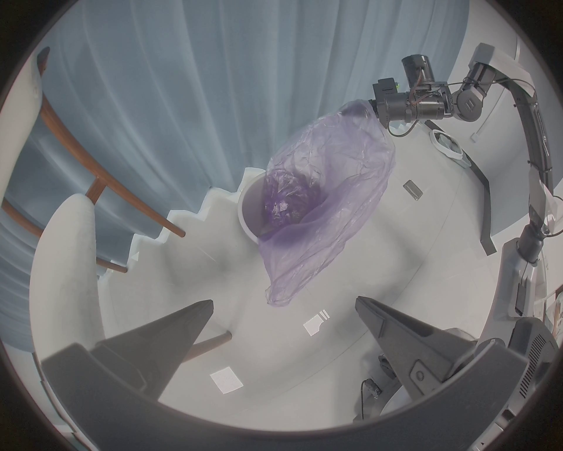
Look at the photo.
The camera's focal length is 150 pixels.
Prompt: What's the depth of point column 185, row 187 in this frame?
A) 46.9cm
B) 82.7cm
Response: A)

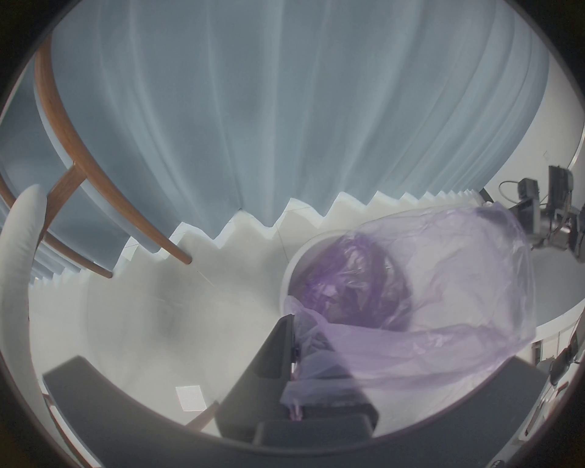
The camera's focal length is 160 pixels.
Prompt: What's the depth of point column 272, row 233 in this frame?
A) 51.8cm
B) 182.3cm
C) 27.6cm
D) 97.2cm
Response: A)

